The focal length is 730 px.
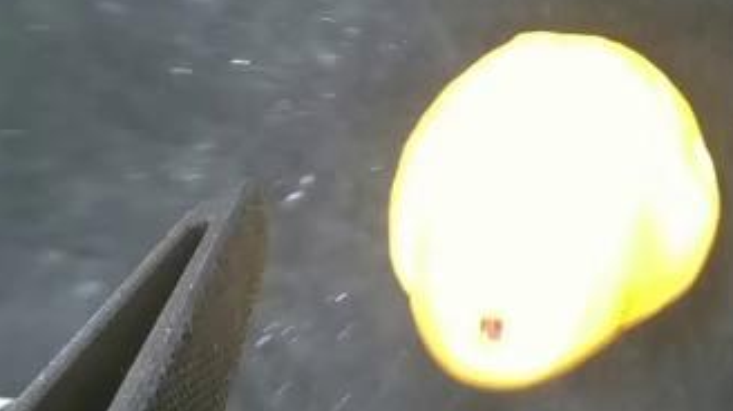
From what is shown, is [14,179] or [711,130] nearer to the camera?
[711,130]

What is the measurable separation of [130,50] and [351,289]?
8.6cm

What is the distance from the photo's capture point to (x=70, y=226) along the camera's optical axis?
21.8 centimetres

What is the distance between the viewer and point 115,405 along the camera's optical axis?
0.09 metres

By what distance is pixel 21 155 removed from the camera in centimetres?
21.7

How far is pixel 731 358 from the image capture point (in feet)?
0.59

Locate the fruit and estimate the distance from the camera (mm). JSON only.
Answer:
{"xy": [550, 213], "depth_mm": 121}

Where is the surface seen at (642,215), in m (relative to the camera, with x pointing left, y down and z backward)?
(-0.050, 0.002, -0.126)

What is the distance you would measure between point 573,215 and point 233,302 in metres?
0.06

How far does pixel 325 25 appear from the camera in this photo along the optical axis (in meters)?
0.19

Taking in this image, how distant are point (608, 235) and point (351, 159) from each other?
0.291 ft

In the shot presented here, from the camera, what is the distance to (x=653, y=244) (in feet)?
0.43

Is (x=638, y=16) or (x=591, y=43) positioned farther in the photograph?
(x=638, y=16)

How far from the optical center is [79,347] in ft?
0.31

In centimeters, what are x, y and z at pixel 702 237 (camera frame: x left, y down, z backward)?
(-6.8, 0.6, -13.9)

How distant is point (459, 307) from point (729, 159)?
0.10 m

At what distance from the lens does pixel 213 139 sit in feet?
0.67
